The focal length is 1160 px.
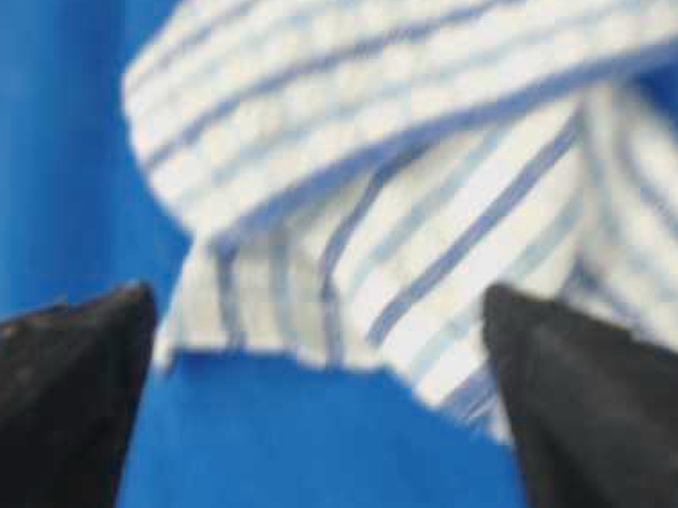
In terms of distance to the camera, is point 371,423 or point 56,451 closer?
point 56,451

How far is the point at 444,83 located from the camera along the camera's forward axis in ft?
1.014

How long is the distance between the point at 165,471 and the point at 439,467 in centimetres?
6.8

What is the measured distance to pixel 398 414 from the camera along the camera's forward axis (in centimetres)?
29.3

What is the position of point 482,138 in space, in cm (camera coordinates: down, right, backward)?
(-3.0, 3.7, -30.5)

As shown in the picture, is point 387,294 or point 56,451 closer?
point 56,451

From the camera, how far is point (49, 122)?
1.067ft

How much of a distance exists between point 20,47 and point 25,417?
0.251 meters

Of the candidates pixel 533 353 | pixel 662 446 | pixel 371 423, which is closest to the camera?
pixel 662 446

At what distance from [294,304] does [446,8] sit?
0.299 feet

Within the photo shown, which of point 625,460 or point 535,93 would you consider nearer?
point 625,460

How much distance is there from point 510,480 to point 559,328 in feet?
0.542

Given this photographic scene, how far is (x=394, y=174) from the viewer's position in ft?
0.996

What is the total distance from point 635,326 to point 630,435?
19.8 centimetres

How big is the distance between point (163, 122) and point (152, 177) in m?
0.016

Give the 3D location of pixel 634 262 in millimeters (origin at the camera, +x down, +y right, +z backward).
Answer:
(2, 74, -294)

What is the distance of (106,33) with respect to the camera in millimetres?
336

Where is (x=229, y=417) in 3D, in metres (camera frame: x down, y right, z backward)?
(0.041, -0.028, -0.294)

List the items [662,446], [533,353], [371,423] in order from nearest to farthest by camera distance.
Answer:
1. [662,446]
2. [533,353]
3. [371,423]

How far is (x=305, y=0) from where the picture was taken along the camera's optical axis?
31.6 centimetres

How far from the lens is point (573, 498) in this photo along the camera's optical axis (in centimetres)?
12.6

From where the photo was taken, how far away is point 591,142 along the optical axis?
304 millimetres

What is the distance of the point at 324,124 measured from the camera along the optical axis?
1.002 feet
